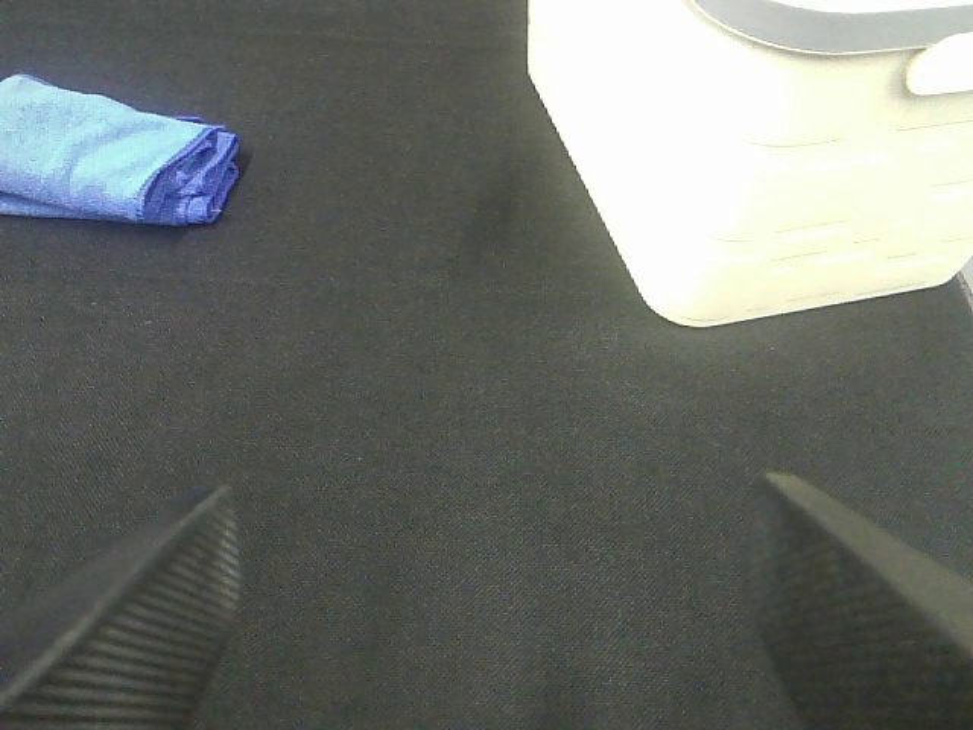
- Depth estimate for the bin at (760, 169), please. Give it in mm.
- about 350 millimetres
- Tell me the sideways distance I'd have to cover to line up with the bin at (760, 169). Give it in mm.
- 130 millimetres right
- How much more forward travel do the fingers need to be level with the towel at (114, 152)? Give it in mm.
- about 386 millimetres
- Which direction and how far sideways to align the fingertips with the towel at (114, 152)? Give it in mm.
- 221 millimetres left
